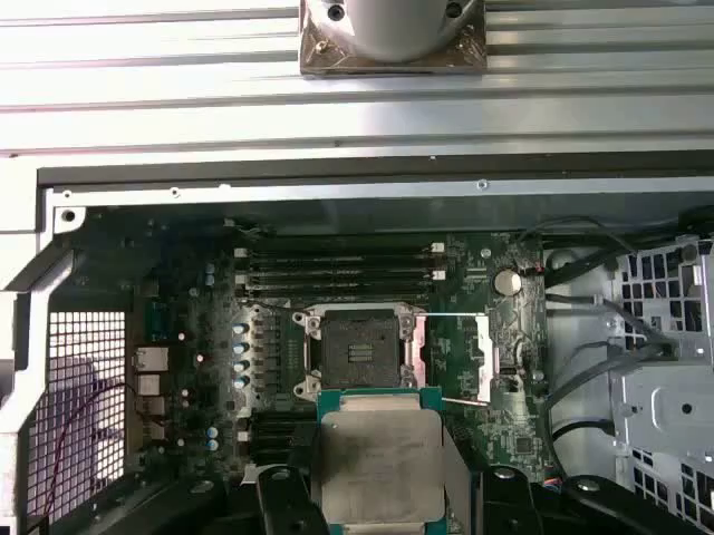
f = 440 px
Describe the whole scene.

A robot's gripper is holding a processor above a green motherboard inside an open metal computer case. The CPU socket on the board is open, with its metal frame swung to the side. Dark cables run along the right side of the case, and a ridged metal surface lies beyond it.

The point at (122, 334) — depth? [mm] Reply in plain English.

I'd say 303 mm.

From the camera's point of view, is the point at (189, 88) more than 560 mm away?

nope

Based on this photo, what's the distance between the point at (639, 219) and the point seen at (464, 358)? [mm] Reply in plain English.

161 mm

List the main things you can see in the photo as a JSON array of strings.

["CPU", "CPU socket", "motherboard", "memory slots", "coin cell battery", "cables", "metal computer case", "gripper fingers"]

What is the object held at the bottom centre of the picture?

It is a computer processor with a metal lid and green edges.

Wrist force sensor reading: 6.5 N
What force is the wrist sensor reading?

6.5 N

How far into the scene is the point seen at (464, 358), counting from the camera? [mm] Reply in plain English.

The point seen at (464, 358) sits about 337 mm away.

